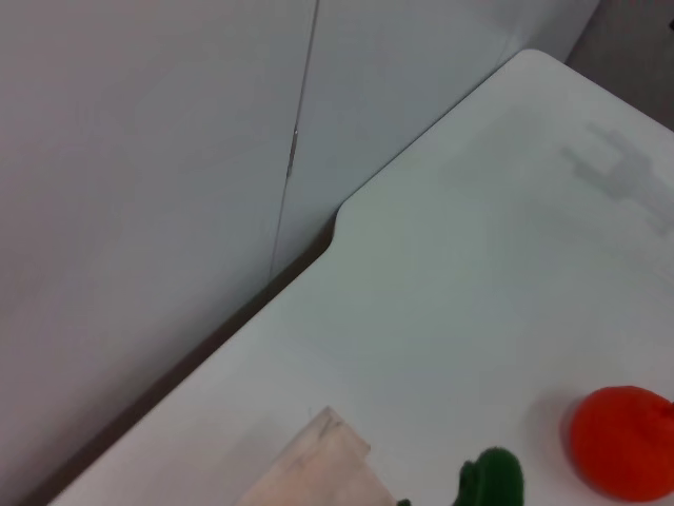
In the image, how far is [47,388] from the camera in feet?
1.232

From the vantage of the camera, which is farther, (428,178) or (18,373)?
(428,178)

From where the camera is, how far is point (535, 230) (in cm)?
62.5

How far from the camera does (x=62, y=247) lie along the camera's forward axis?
30.5 centimetres

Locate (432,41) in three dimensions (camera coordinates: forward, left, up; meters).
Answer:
(0.528, -0.084, 0.175)

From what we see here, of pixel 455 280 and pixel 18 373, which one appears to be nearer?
pixel 18 373

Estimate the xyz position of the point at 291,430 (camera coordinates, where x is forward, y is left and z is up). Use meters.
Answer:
(0.479, 0.029, -0.130)

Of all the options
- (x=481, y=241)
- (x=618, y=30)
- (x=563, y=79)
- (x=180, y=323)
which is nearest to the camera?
(x=180, y=323)

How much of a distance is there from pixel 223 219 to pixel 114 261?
9.1 cm

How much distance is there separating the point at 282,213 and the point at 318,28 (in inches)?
6.41

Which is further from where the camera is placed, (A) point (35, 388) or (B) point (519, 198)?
(B) point (519, 198)

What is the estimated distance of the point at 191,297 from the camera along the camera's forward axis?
0.455 meters

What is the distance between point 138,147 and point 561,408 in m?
0.396

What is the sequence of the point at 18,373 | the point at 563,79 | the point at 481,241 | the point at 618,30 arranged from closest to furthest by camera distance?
the point at 18,373, the point at 481,241, the point at 563,79, the point at 618,30

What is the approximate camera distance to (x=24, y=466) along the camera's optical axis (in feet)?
1.352

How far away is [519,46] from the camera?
2.535ft

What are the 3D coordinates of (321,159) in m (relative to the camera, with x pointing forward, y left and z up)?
(0.494, 0.006, 0.074)

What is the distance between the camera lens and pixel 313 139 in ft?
1.505

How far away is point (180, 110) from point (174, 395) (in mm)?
243

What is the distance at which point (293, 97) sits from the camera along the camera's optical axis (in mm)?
395

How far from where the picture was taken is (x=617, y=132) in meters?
0.724

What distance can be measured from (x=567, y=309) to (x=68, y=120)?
0.462 m

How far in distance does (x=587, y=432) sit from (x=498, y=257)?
7.28 inches
